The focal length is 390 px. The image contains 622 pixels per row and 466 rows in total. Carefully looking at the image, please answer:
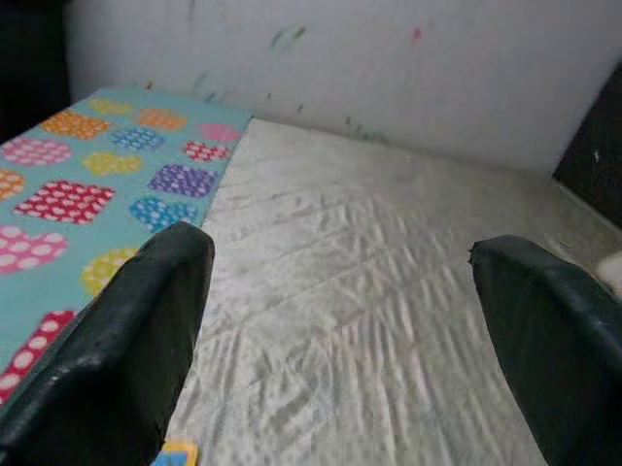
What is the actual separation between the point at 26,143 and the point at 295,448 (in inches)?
34.62

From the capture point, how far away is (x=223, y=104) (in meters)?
1.406

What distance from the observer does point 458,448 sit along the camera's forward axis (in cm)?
49.2

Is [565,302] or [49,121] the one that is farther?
[49,121]

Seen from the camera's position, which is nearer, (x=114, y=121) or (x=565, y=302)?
(x=565, y=302)

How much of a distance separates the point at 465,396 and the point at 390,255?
33.0 cm

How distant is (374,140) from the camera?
1.486 metres

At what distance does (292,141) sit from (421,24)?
57.5cm

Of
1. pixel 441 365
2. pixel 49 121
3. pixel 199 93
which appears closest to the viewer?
pixel 441 365

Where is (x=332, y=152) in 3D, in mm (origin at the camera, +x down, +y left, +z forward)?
(-242, -71, 1281)

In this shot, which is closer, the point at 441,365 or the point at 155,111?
the point at 441,365

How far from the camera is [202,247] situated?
0.090 m

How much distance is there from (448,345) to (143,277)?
65.6 centimetres

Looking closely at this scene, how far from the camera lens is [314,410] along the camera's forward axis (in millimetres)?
497

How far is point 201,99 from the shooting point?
1.395 m

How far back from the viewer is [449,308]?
0.726 m

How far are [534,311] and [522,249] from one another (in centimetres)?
1.7

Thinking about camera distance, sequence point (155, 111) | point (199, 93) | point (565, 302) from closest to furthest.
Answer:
point (565, 302)
point (155, 111)
point (199, 93)

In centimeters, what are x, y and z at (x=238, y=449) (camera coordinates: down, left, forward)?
(24.7, 8.0, 43.7)

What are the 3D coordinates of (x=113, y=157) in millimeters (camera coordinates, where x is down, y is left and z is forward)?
(-164, 463, 924)

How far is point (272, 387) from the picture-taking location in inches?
20.17

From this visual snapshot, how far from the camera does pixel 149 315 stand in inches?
2.47

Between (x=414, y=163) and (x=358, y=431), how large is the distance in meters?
1.051
